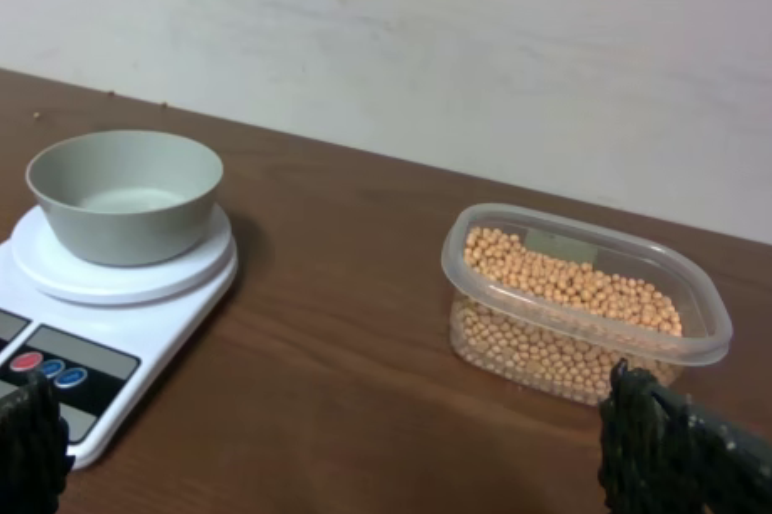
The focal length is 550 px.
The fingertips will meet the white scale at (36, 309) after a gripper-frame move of 16.8 centimeters to the left, 9.7 centimeters down and 19.4 centimeters forward.
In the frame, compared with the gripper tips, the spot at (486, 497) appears lower.
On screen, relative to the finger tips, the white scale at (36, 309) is higher.
